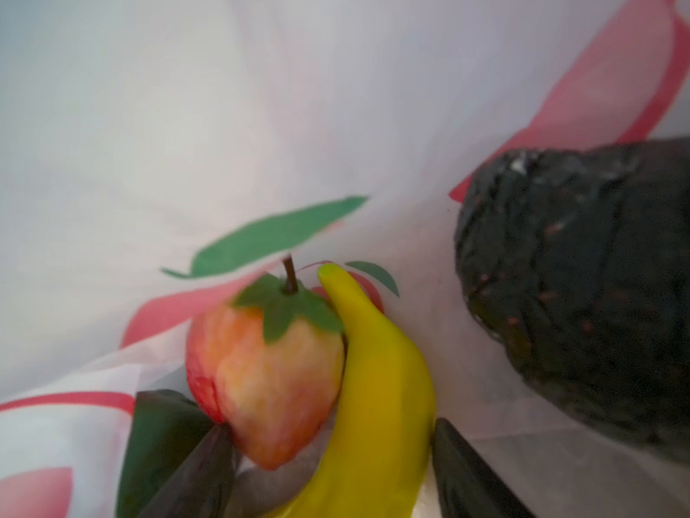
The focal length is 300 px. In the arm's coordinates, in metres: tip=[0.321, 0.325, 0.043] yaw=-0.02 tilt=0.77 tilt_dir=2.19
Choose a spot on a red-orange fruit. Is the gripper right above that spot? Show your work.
Red-orange fruit: pixel (264, 377)
Spot straight below the gripper: (325, 431)
Gap right in the image ≈ -0.012 m
Gap up in the image ≈ 0.017 m
Image right, in the arm's axes = (cos(yaw), sin(yaw)) = (cos(-0.02), sin(-0.02)) = (1.000, -0.020)
Image up, in the arm's axes = (-sin(yaw), cos(yaw)) = (0.020, 1.000)
Move = gap right × image right + gap up × image up = -0.012 × (1.000, -0.020) + 0.017 × (0.020, 1.000) = (-0.012, 0.017) m
Target = tip + move = (0.321, 0.325) + (-0.012, 0.017) = (0.309, 0.342) m
Length of the move = √((-0.012)² + 0.017²) = 0.021 m
Lined up (within 0.02 m)? 0.021 ≥ 0.02, so no
